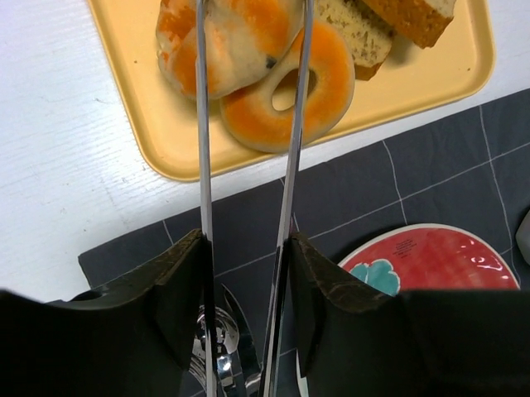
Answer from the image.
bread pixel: x=240, y=37
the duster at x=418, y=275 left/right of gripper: Not in the image
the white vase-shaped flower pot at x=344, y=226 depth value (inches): White vase-shaped flower pot not found
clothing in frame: No
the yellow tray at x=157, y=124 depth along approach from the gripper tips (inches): 4.7
